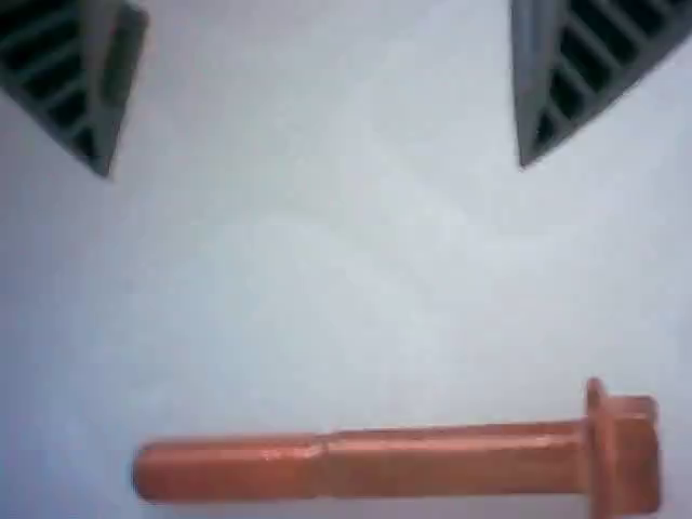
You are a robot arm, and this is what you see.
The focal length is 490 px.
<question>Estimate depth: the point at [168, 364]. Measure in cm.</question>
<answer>21.1 cm</answer>
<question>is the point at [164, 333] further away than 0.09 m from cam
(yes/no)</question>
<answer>yes</answer>
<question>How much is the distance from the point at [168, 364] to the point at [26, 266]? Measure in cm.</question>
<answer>6.7 cm</answer>
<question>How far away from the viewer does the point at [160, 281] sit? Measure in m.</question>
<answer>0.195 m</answer>
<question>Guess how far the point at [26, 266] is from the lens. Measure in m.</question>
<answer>0.191 m</answer>
